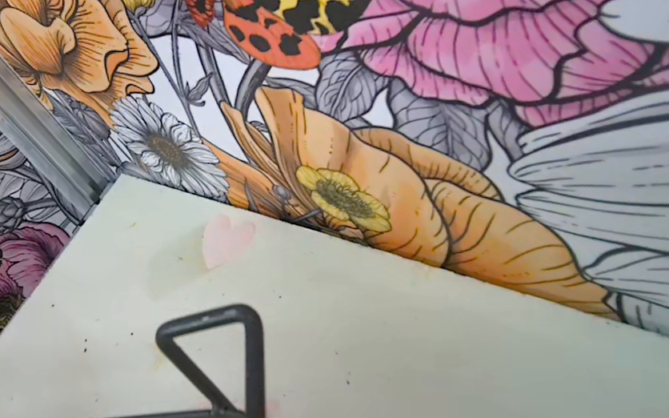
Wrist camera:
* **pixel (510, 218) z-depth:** 0.299 m
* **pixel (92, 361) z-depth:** 0.409 m
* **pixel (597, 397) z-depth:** 0.298 m
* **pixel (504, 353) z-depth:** 0.320 m
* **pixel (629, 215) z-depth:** 0.262 m
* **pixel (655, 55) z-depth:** 0.200 m
